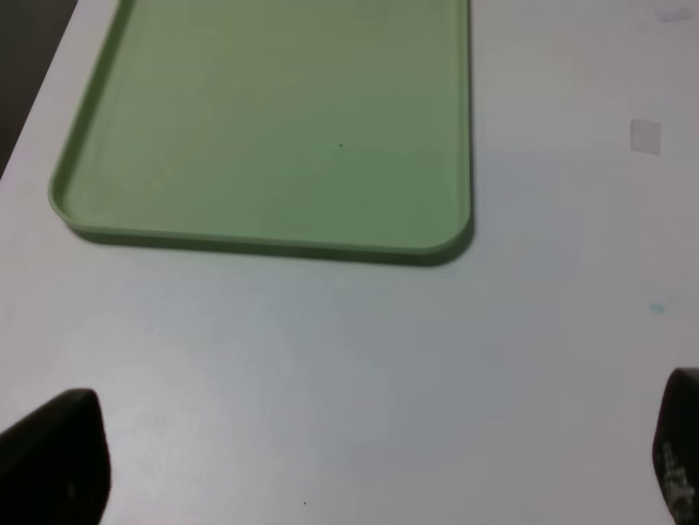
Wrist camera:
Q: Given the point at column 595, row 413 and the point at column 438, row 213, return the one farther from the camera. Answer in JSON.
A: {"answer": "point at column 438, row 213"}
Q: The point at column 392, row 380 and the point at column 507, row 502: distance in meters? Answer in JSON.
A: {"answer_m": 0.086}
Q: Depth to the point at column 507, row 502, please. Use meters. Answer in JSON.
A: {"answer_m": 0.344}
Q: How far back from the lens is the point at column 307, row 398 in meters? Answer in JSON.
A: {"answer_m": 0.371}
